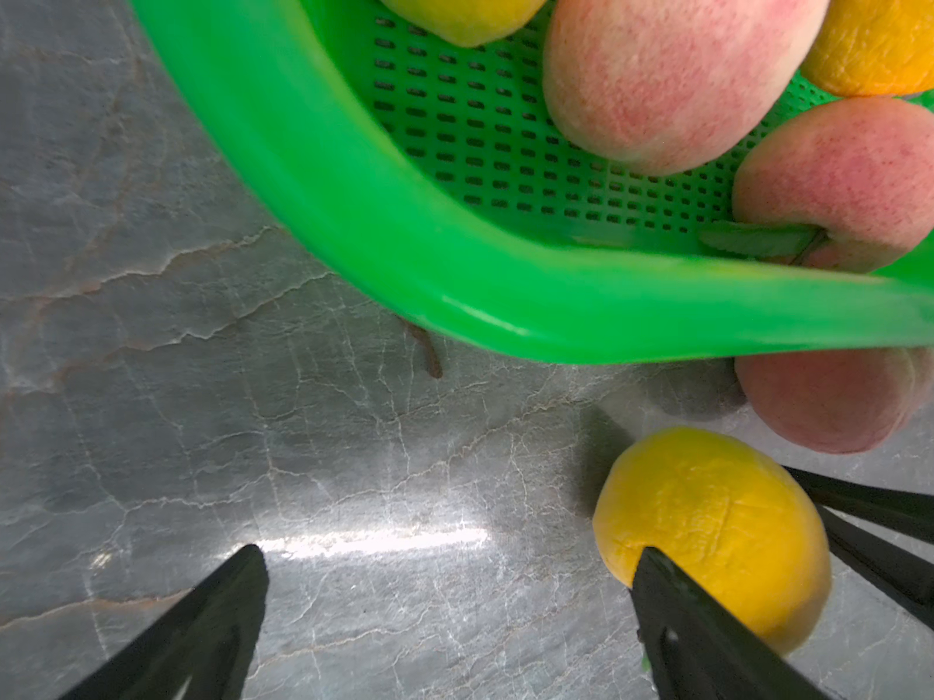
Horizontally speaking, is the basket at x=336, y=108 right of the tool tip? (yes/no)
no

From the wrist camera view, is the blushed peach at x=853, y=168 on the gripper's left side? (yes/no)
no

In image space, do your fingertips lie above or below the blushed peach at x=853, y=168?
below

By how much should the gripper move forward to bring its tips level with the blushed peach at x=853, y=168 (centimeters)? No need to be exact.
~10cm

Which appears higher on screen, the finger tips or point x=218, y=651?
the finger tips

